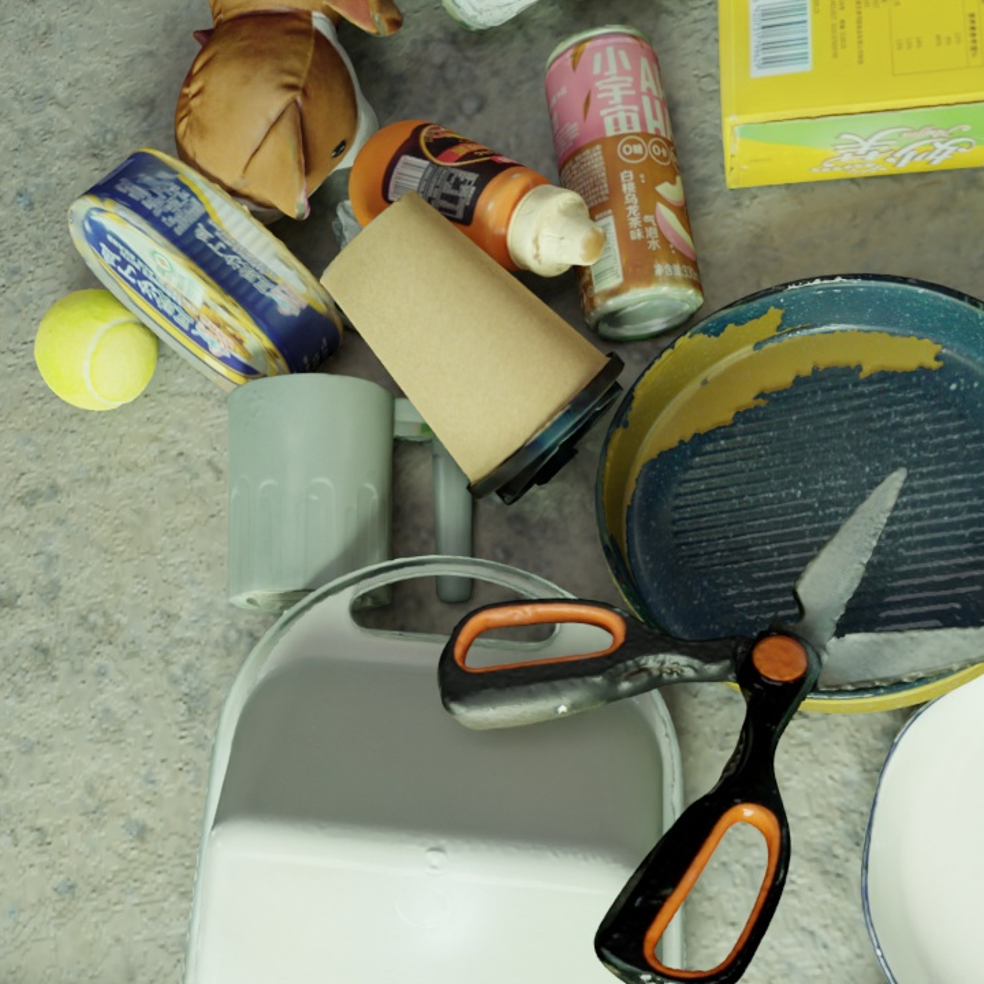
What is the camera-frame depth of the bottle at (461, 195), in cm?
61.1
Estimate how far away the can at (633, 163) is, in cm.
61.7
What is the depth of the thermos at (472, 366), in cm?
58.0
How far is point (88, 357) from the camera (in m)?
0.648
